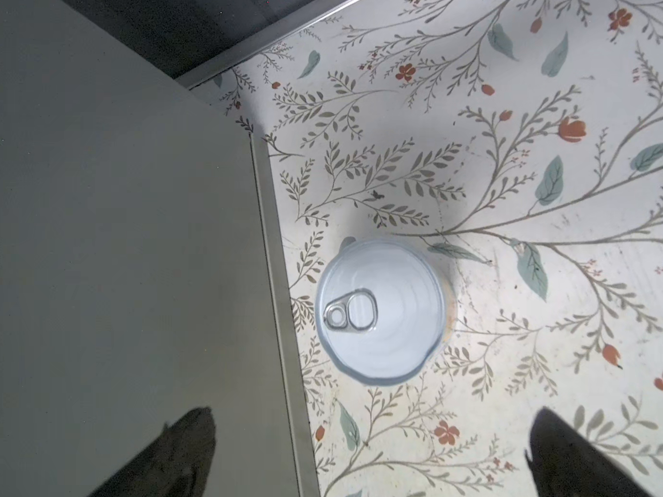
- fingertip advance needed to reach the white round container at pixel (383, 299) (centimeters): 8.3
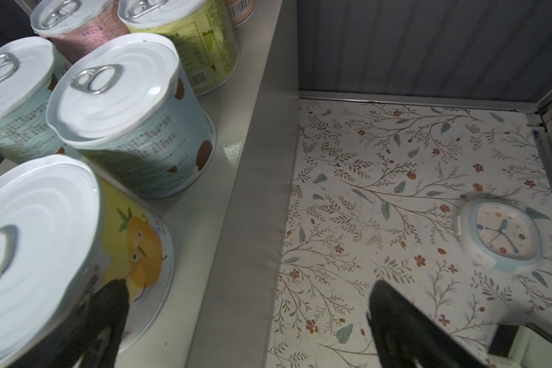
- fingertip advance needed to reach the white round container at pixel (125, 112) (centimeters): 5.5
